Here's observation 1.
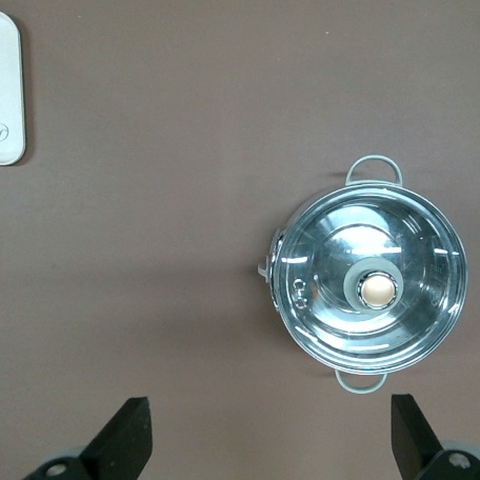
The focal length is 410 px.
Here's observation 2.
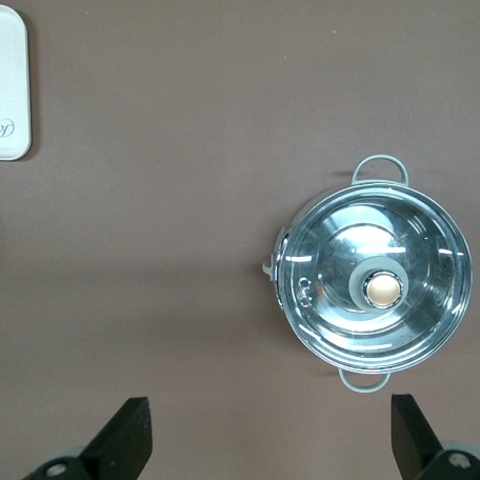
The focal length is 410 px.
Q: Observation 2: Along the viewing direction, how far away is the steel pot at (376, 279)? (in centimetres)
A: 46.2 cm.
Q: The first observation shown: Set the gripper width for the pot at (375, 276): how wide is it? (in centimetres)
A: 23.9 cm.
